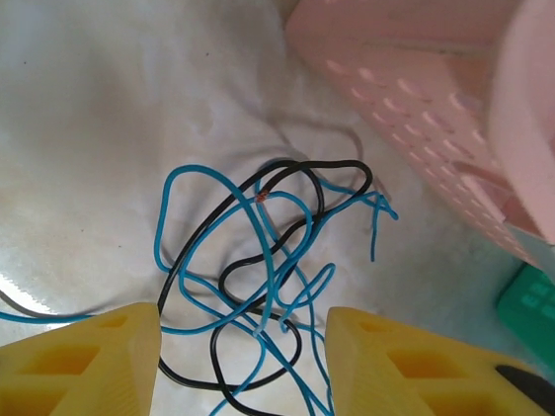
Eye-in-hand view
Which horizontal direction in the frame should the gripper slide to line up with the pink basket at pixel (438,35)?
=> right
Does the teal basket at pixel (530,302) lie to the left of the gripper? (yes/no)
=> No
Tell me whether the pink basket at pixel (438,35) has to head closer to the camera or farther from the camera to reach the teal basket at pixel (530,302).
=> farther
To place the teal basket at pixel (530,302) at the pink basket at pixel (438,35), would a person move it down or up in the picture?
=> up
